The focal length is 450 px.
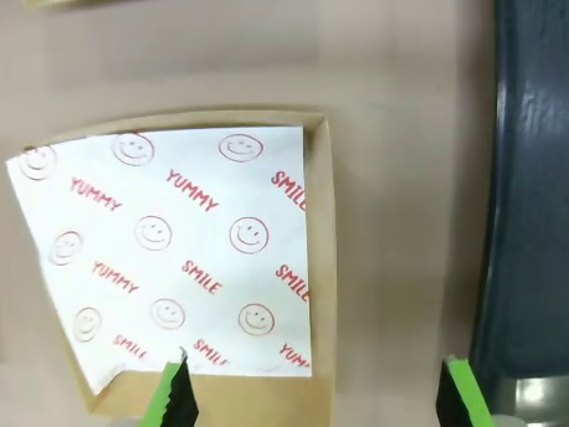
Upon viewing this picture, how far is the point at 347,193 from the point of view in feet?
0.641

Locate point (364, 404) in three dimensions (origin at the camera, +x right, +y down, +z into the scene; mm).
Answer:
(43, 102, 224)

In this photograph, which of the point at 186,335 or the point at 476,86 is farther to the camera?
the point at 186,335

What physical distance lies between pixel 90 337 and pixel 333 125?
15.6cm

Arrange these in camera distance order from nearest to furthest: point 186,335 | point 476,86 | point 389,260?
point 476,86, point 389,260, point 186,335

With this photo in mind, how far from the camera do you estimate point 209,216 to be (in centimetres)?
20.3

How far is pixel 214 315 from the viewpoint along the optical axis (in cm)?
21.9

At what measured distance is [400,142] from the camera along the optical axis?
18.7cm

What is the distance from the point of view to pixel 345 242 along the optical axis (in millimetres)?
201

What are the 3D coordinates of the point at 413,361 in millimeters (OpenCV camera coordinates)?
(65, 75, 215)

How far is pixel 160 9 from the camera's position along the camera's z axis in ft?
0.594

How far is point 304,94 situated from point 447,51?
64 millimetres

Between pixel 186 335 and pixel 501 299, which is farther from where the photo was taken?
pixel 186 335

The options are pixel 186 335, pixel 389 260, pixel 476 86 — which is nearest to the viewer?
pixel 476 86

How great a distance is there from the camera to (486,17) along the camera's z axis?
168mm

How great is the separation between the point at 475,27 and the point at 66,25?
0.185 m

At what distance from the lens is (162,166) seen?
0.616ft

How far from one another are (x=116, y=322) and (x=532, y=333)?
21.4 centimetres

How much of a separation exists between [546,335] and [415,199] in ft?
0.332

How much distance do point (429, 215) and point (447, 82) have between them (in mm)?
59

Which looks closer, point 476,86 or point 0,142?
point 476,86

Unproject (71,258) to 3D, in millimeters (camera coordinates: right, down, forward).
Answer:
(-98, 19, 191)

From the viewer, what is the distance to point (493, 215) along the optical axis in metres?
0.177
